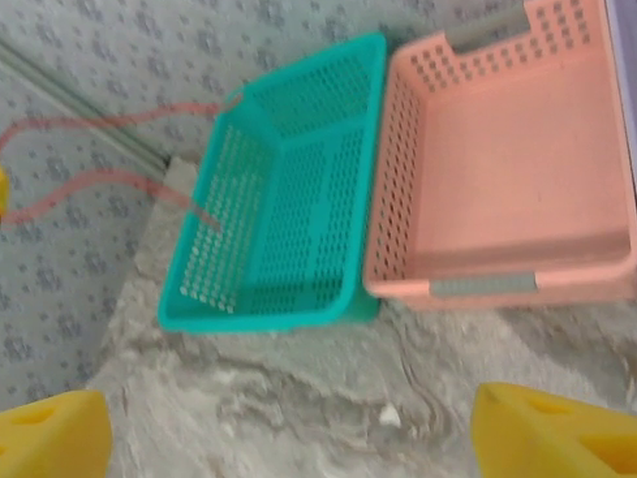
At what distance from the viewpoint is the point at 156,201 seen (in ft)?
2.98

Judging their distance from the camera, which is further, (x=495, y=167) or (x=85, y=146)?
(x=85, y=146)

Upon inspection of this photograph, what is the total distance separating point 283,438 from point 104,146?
642 millimetres

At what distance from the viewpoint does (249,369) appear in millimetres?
598

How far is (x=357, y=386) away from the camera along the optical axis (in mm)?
509

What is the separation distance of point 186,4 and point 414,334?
49.3 cm

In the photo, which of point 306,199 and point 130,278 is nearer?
point 306,199

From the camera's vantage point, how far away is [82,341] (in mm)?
843

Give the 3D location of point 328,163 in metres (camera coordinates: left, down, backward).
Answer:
(-0.013, -0.101, -0.676)

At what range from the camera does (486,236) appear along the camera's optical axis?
1.635 feet

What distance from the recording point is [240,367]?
607 millimetres

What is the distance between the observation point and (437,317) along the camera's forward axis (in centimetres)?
49.4

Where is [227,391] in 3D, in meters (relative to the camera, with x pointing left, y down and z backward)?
(0.108, 0.179, -0.600)

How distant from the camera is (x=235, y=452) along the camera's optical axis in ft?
1.82

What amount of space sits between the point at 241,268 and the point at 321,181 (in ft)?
0.51

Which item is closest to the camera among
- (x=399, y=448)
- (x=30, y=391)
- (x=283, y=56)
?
(x=399, y=448)

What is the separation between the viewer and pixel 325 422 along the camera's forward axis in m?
0.51

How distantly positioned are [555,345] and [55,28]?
0.76 meters

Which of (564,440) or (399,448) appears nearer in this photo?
(564,440)

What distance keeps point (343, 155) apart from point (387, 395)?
0.31 m

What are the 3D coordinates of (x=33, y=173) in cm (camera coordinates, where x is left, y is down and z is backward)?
(46.7, -10.6, -79.6)

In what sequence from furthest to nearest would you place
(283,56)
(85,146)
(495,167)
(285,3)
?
(85,146) → (283,56) → (285,3) → (495,167)

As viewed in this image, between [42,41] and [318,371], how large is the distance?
2.139 ft
